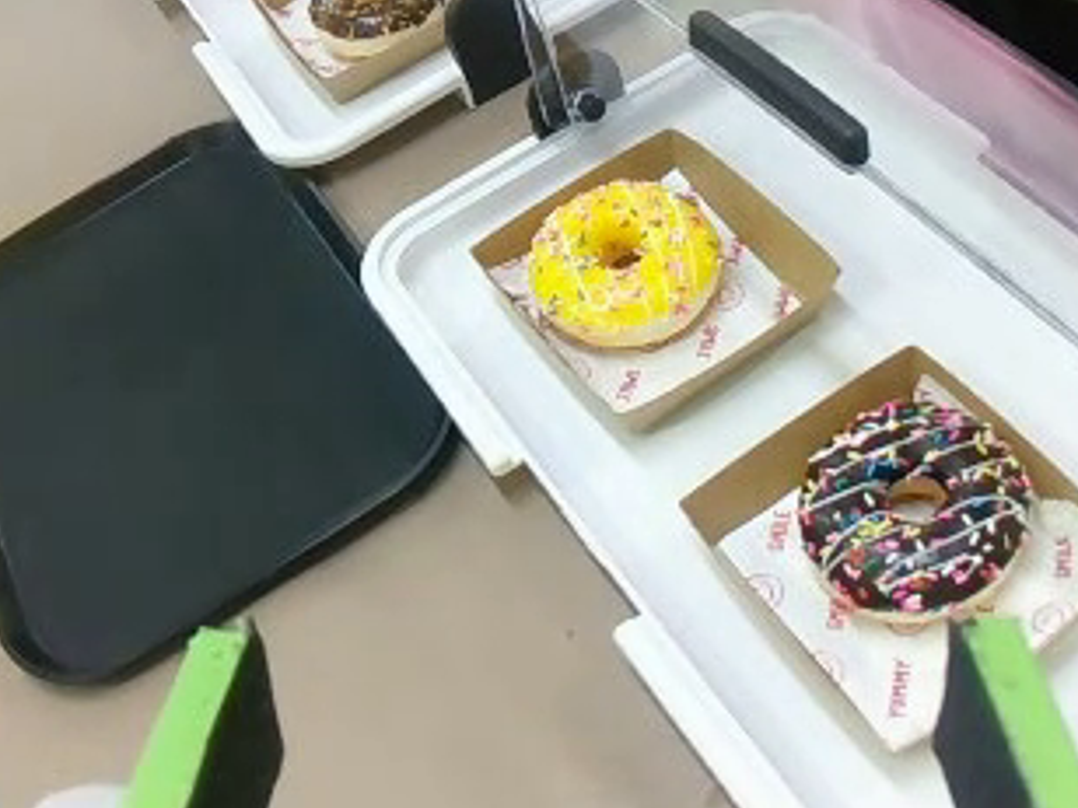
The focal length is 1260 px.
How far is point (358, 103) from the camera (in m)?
0.78
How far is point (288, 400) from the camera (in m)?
0.64
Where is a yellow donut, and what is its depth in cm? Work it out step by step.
Location: (621, 271)
Edges: (530, 265), (719, 265)
Span in the image = 719 - 530 = 189 px
Actual span ≈ 9.2 cm
Distance = focal length × actual span / span in the image = 1260 × 9.2 / 189 = 61.3 cm
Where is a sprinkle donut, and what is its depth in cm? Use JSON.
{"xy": [918, 494], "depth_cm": 47.7}
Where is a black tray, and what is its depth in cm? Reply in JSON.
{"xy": [180, 400], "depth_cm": 66.2}
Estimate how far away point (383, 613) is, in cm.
54.8
